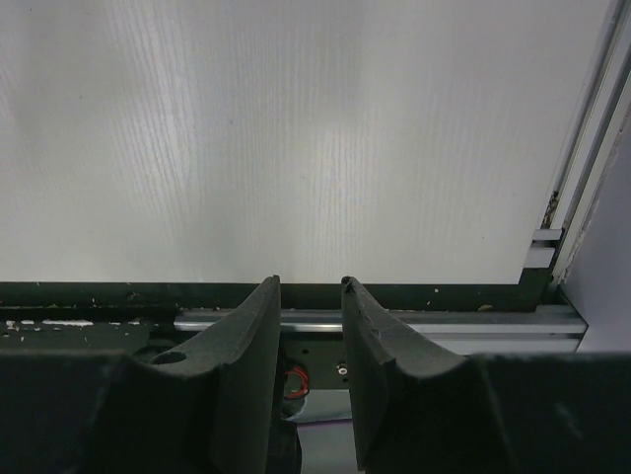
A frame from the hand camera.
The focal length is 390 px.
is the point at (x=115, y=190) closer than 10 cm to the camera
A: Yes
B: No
B
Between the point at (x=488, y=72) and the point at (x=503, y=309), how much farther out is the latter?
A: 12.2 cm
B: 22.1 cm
A
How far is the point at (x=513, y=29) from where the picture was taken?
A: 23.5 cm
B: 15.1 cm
A
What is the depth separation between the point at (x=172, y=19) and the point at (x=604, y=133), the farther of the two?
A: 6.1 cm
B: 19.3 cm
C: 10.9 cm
A
